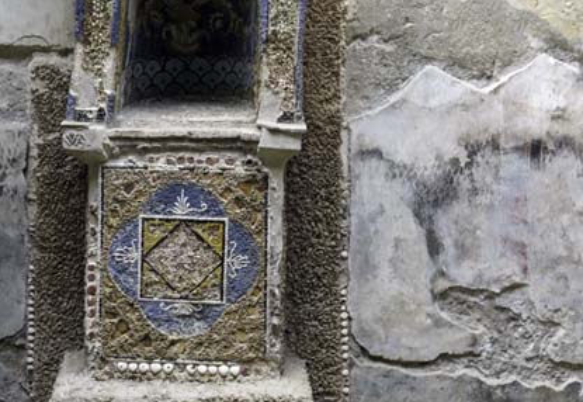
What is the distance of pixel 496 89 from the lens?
10.4 ft

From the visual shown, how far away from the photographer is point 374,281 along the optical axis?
126 inches

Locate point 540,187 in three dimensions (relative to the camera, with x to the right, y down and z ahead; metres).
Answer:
(0.71, -0.04, 3.20)

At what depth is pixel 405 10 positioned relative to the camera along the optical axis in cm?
312

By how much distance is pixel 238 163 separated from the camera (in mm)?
2810

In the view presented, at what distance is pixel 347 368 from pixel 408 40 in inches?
38.2

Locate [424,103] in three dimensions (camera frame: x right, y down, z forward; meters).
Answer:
(0.38, -0.28, 3.15)

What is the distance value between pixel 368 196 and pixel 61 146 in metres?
0.91

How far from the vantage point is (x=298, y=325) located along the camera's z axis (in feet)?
10.4

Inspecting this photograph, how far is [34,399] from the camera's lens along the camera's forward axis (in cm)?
320

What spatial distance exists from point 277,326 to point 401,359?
52 centimetres

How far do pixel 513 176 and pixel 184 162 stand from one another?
100cm

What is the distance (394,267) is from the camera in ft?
10.5

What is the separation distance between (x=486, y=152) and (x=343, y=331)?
26.1 inches

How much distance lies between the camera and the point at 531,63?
3.16 metres

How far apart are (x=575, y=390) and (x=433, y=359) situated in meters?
0.42

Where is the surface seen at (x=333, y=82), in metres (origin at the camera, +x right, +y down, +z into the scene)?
(0.12, -0.34, 3.12)

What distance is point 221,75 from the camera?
3368mm
